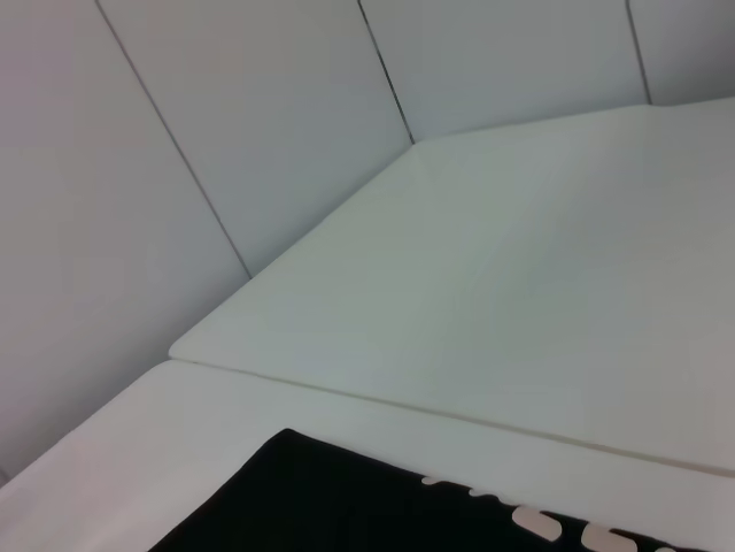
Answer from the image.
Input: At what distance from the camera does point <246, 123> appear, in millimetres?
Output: 968 millimetres
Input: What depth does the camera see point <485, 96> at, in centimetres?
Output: 105.0 centimetres
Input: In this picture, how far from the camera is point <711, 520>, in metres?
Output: 0.377 metres
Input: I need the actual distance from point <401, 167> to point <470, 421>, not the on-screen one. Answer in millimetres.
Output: 652 millimetres
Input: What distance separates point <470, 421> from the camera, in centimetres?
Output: 52.8 centimetres
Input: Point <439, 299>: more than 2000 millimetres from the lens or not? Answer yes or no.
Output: no
